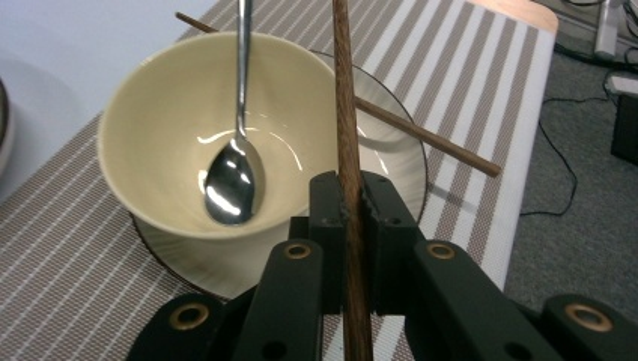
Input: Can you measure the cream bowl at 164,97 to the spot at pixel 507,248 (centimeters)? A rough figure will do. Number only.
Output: 24
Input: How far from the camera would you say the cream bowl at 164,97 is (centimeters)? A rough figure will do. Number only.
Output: 18
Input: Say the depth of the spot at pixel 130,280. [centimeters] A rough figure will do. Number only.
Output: 19
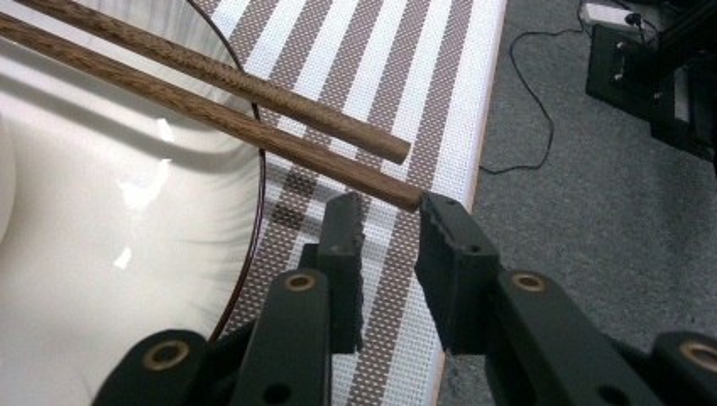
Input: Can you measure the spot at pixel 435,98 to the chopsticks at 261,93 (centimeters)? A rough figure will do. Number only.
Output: 10
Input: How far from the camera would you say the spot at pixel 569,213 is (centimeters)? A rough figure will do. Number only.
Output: 95
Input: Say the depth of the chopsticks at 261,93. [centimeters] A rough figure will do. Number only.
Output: 9
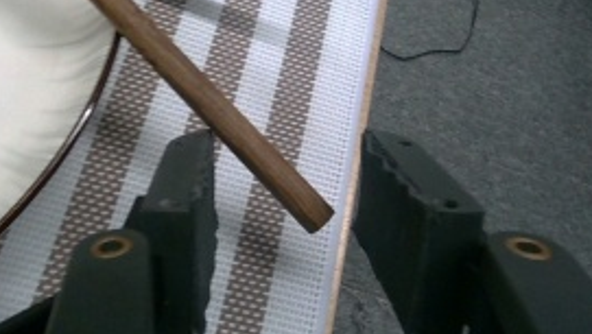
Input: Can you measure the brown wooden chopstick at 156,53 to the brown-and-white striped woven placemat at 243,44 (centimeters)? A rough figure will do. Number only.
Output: 6
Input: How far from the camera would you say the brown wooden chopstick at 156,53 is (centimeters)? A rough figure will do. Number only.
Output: 8
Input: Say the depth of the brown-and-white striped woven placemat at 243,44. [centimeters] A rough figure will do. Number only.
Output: 14
